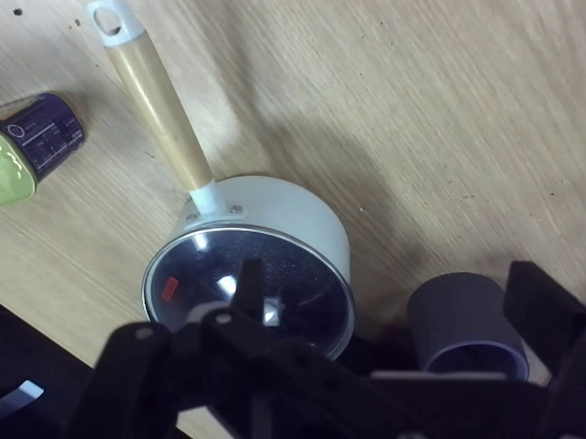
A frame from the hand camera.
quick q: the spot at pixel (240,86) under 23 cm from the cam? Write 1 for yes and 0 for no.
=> 0
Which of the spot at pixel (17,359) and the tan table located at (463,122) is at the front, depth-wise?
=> the tan table located at (463,122)
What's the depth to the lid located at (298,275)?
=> approximately 32.7 cm
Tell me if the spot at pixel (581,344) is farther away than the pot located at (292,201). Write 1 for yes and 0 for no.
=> 0
